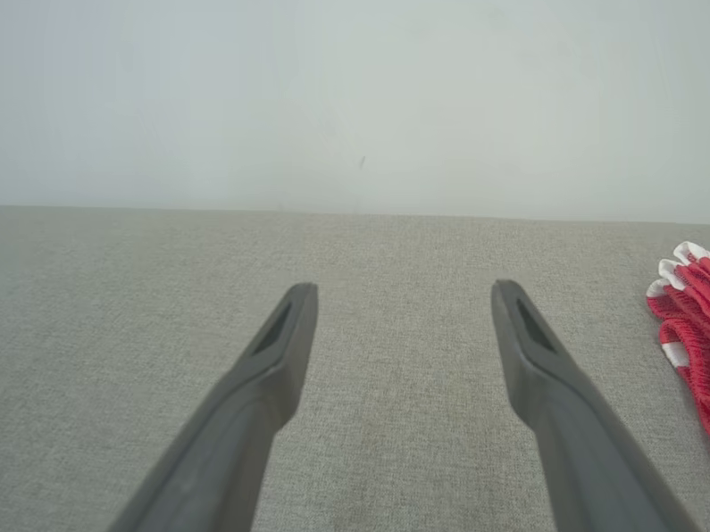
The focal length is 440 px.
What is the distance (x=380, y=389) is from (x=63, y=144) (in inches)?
24.59

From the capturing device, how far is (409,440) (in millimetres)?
204

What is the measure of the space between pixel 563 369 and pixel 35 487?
244 mm

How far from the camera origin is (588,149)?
482 mm

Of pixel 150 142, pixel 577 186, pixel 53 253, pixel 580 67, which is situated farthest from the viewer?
pixel 150 142

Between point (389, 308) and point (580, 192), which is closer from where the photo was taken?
point (389, 308)

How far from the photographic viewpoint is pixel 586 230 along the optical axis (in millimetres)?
366

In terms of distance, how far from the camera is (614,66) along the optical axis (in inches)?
17.08

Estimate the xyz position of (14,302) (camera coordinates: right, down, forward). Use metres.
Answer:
(-0.240, 0.026, 0.337)

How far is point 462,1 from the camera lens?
442mm

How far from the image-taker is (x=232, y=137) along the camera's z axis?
0.583 meters

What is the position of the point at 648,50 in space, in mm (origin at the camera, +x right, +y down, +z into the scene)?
(307, -229, 417)

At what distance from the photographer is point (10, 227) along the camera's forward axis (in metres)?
0.463

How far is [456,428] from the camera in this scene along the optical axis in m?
0.207

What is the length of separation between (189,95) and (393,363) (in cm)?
47.1

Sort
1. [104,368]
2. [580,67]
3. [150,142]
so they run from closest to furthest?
[104,368]
[580,67]
[150,142]

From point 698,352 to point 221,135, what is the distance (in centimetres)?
55.8

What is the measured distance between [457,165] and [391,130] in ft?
0.298

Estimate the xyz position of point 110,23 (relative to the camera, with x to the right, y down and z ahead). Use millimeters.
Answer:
(-280, -280, 543)

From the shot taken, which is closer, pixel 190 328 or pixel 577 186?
pixel 190 328

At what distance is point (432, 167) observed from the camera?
0.540m

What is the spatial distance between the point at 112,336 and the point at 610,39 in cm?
52.0

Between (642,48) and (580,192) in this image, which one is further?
(580,192)
